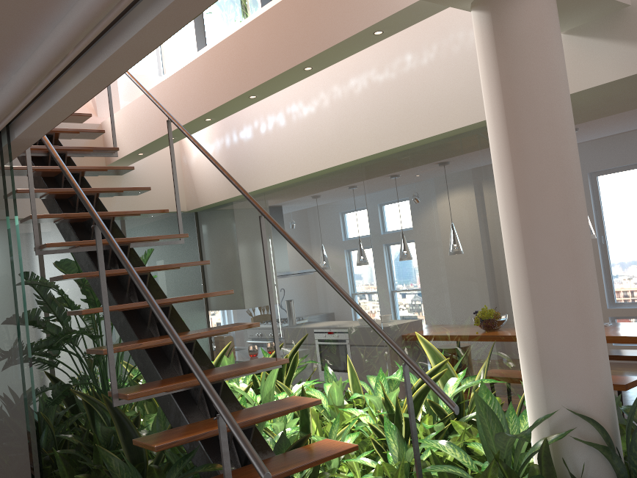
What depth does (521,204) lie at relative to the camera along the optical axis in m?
2.53

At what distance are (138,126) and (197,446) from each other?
333cm

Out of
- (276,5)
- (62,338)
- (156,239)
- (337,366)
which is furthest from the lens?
(337,366)

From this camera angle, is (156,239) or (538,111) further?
(156,239)

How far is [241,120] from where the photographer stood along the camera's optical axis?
542 centimetres

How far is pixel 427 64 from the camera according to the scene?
12.7 feet

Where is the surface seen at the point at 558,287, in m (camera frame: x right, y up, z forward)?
(0.90, -0.18, 2.47)

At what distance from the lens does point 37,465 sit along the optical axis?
2668 mm

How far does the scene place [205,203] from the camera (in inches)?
235

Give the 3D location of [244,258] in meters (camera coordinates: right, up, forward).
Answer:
(-0.67, -0.17, 5.80)

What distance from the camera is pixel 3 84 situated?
2250mm

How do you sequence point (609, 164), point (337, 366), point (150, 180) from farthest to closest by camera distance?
point (609, 164), point (150, 180), point (337, 366)

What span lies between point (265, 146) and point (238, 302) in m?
1.54

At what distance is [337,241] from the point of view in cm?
483

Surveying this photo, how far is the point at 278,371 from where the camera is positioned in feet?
14.2

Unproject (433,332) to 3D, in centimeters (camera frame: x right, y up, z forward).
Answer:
(73, -59, 418)

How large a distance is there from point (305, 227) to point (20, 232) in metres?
2.38

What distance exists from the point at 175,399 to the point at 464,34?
8.18 ft

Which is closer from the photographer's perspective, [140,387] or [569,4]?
[140,387]

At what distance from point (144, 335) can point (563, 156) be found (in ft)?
6.38

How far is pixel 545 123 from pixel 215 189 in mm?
3769

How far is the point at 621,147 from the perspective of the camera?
7.78 metres

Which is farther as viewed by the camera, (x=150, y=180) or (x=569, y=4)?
(x=150, y=180)
